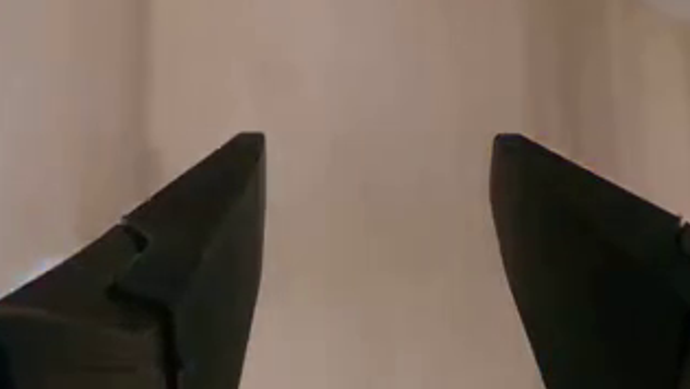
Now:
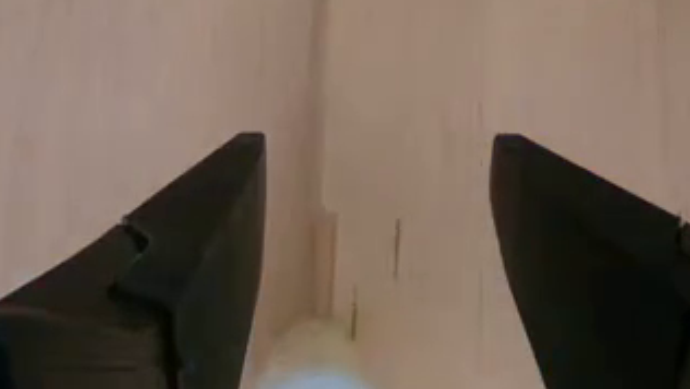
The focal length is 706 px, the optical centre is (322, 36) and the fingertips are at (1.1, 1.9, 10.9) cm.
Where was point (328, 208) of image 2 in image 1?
[152, 146]
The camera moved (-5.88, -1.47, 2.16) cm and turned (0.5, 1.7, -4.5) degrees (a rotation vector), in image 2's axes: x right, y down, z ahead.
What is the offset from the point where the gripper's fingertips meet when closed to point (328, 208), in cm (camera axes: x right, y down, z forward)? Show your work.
Same point in image 1: (152, 146)
Lens distortion: small
Corrected for the turn = (152, 146) rotated by (-0.5, -1.7, 4.5) degrees = (121, 139)
Disparity in x = 121 − 328 = -207 px
Pixels from centre = 121 − 322 = -201 px
Depth = (focal length × move right − pixels from centre × move ahead) / disparity = (706 × (-5.88) − (-201) × 2.16) / (-207) = (-4151.28 − (-434.16)) / (-207) = -3717.12 / (-207) = 18.0 cm
Right of the camera = (x − centre x) × depth / focal length = (328 − 322) × 18.0 / 706 = 0.2 cm
Down from the camera = (y − centre y) × depth / focal length = (208 − 36) × 18.0 / 706 = 4.4 cm
From the fingertips = (right, down, depth) − fingertips = (0.2, 4.4, 18.0) − (1.1, 1.9, 10.9) = (-0.9, 2.5, 7.1) cm
If I closed now, would that point be between the fingertips? no
